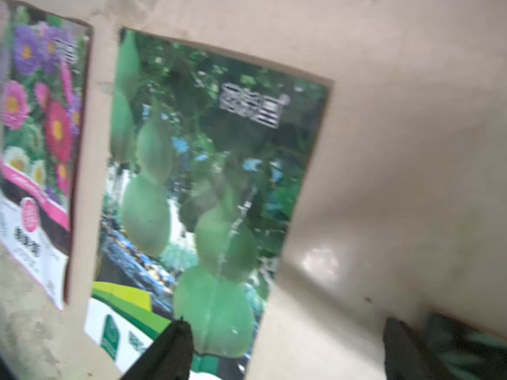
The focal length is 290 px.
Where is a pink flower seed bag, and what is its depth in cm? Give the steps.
Position in the image: (40, 141)
Opposite edges: (25, 268), (46, 12)
Apparent size = √((46 - 25)² + (268 - 12)²) = 257 px
Actual size ≈ 17.3 cm
Distance from the camera = focal length × actual size / apparent size = 290 × 17.3 / 257 = 19.5 cm
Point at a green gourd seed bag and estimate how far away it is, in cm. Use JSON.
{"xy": [199, 186], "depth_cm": 13.3}
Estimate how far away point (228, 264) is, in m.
0.130
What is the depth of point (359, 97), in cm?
9.7
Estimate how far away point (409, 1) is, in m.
0.087
